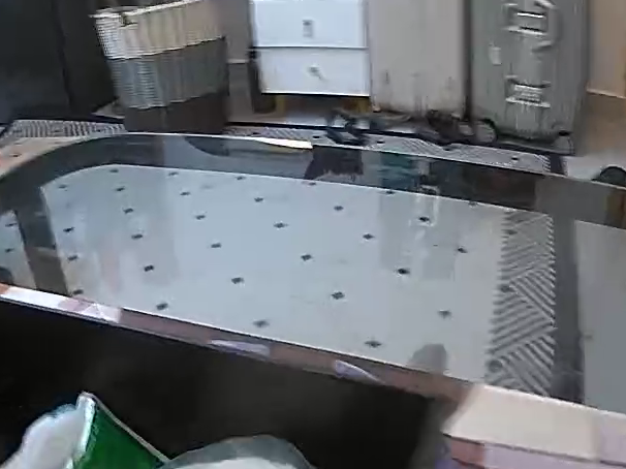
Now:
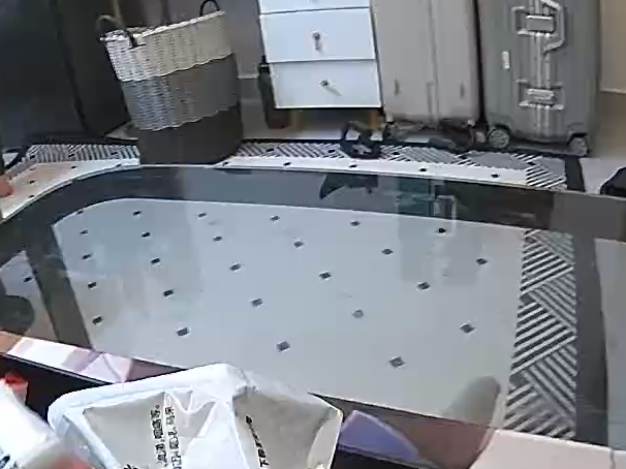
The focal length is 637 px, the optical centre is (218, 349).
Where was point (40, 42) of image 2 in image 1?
[31, 18]
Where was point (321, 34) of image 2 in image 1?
[312, 21]
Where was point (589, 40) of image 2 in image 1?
[579, 41]
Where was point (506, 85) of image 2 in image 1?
[494, 80]
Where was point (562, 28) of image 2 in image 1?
[553, 27]
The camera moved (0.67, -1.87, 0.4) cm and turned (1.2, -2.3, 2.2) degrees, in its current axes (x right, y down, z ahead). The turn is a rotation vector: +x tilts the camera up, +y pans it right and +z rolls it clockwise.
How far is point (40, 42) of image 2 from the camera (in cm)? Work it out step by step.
Match in image 1: (31, 18)
Lens distortion: too large to triangulate
Estimated depth ≈ 204.7 cm
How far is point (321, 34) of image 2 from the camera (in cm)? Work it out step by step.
Match in image 1: (312, 21)
Lens distortion: too large to triangulate
Estimated depth ≈ 169.0 cm
